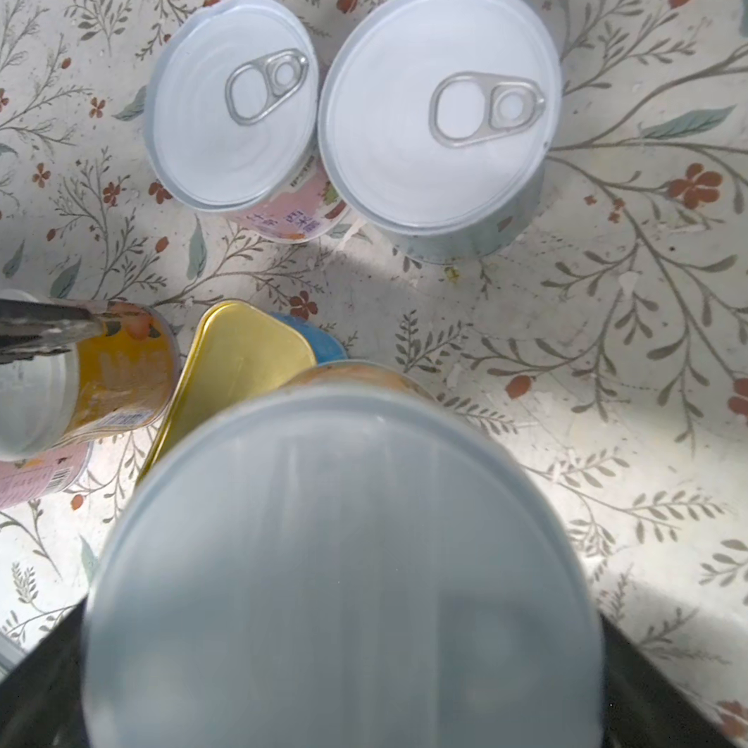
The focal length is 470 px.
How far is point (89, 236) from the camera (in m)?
0.276
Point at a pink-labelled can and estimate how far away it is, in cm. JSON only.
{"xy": [233, 89], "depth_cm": 17.6}
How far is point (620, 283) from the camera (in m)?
0.182
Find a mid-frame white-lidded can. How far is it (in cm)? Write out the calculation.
Position in the image: (440, 97)
Endpoints: (323, 91), (550, 144)
Size in the image = √((550 - 323)² + (144 - 91)²) = 233 px
Actual size ≈ 7.4 cm
Distance = focal length × actual size / size in the image = 470 × 7.4 / 233 = 14.9 cm
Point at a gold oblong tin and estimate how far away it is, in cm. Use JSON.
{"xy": [247, 353], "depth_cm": 18.3}
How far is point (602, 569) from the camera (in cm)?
18.1
